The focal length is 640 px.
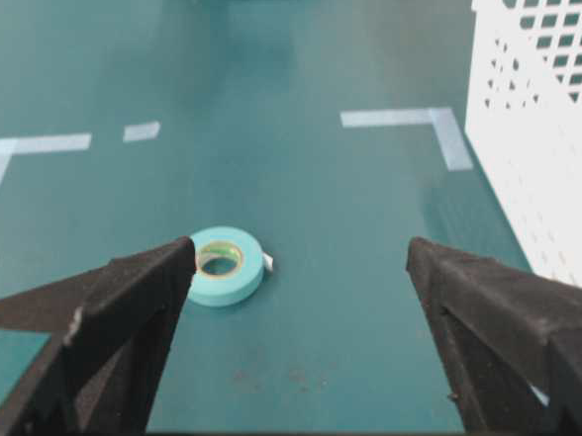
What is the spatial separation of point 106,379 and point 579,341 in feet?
0.274

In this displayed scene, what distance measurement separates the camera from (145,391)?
0.122 meters

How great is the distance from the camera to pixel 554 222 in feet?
1.144

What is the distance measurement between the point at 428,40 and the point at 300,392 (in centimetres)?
37.1

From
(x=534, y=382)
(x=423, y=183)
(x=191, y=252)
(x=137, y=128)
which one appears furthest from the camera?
(x=137, y=128)

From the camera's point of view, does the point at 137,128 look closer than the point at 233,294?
No

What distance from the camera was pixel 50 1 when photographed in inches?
25.30

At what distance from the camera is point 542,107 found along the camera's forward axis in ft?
1.081

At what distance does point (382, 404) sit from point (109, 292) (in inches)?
9.62

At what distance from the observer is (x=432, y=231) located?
0.410 m

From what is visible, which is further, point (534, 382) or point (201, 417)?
point (201, 417)

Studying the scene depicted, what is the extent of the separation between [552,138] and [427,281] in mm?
220

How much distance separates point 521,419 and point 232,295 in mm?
260

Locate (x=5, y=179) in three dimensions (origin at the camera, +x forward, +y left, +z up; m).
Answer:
(0.454, 0.202, 0.027)

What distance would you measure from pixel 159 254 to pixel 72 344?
4.6 centimetres

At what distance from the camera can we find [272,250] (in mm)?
401

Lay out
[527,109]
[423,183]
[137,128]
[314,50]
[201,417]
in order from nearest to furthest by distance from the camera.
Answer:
[201,417], [527,109], [423,183], [137,128], [314,50]

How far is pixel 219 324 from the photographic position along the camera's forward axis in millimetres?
361

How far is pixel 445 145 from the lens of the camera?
47.1cm

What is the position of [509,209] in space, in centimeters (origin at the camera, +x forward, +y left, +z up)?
(41.2, -13.9, 0.6)

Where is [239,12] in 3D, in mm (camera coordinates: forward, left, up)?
(621, 50, 198)

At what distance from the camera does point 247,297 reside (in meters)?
0.375

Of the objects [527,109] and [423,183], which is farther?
[423,183]
